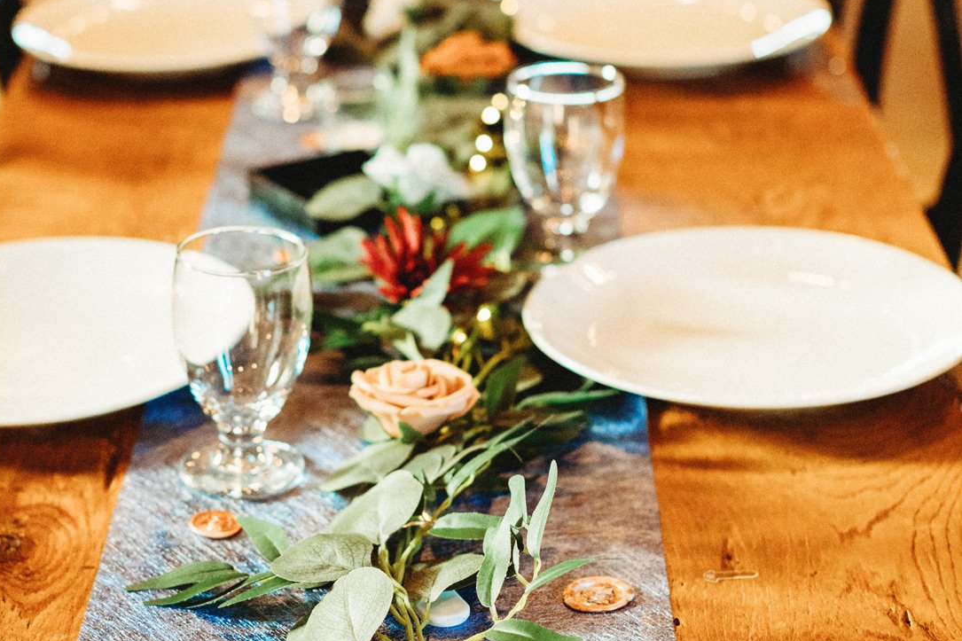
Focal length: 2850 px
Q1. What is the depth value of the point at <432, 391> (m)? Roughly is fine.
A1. 1.9

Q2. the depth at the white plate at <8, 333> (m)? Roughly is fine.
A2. 2.1

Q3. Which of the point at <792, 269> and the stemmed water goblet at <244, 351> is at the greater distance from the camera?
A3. point at <792, 269>

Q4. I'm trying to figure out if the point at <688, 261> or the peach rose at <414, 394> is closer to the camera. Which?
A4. peach rose at <414, 394>

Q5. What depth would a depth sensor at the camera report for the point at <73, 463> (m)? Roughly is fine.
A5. 2.0

